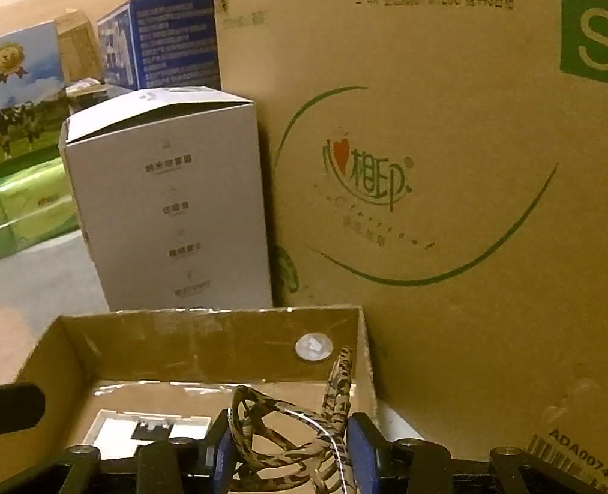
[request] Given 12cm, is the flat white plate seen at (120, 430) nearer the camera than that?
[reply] No
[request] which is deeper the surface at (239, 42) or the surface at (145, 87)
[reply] Seen from the camera, of the surface at (239, 42) and the surface at (145, 87) the further one is the surface at (145, 87).
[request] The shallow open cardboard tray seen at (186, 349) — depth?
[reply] The range from the camera to the shallow open cardboard tray seen at (186, 349) is 28.7cm.
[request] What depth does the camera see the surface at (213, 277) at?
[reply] The distance from the camera to the surface at (213, 277) is 33.6cm.
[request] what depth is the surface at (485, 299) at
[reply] Measured from the camera, the surface at (485, 299) is 18.4cm away.
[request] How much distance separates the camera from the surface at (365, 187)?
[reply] The distance from the camera to the surface at (365, 187) is 23.5cm.
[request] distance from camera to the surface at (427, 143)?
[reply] Measured from the camera, the surface at (427, 143) is 18.8cm away.
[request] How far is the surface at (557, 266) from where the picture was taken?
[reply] The estimated depth of the surface at (557, 266) from the camera is 14.9cm.
